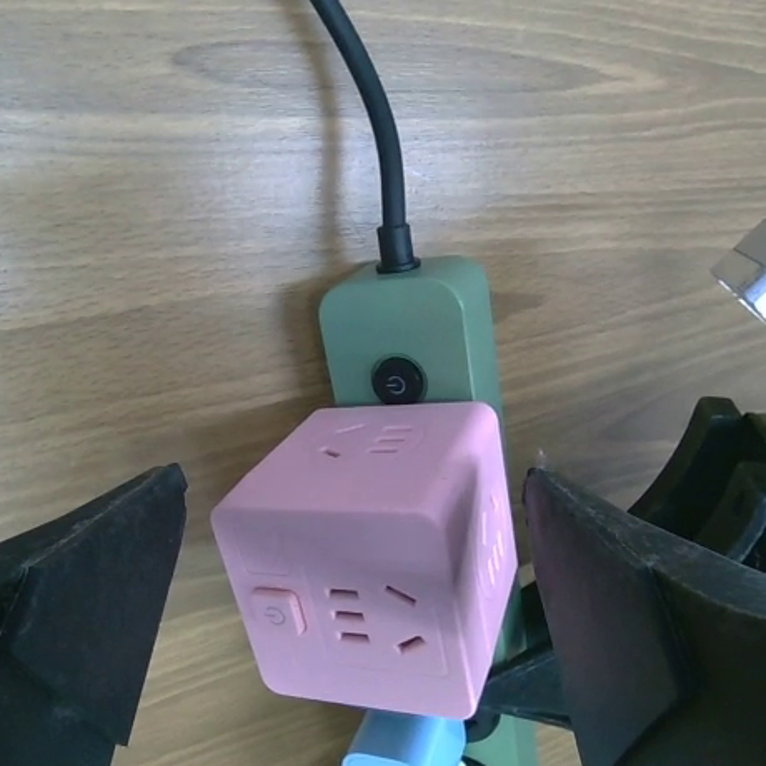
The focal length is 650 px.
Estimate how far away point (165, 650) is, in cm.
22.3
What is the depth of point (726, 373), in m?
0.312
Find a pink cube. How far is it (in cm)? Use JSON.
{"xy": [365, 540], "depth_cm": 14.3}
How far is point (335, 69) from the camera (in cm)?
19.9
